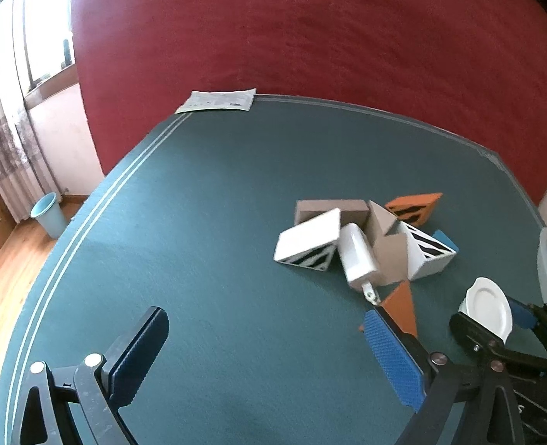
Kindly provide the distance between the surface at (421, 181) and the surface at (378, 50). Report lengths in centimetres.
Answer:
roughly 34.5 centimetres
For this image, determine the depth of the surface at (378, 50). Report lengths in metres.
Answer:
roughly 0.384 metres
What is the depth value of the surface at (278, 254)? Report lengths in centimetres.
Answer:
roughly 18.4 centimetres
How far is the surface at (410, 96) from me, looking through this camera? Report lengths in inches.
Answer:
roughly 17.3 inches
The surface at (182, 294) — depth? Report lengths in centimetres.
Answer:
roughly 16.2 centimetres
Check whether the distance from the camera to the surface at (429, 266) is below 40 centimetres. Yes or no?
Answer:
yes
